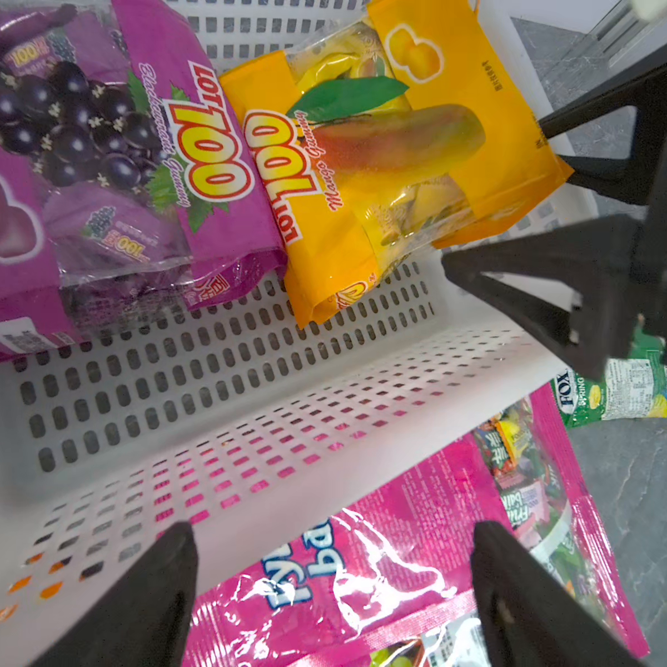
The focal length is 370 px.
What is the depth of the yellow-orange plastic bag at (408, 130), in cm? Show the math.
True size: about 14.1 cm
Edges: (271, 199), (510, 80)
Size in the image = sqrt((510 - 271)^2 + (199 - 80)^2) = 267 px
Depth = focal length * true size / size in the image = 370 * 14.1 / 267 = 19.5 cm
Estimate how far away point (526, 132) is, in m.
0.20
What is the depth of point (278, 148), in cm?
19.4
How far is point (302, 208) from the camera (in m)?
0.19
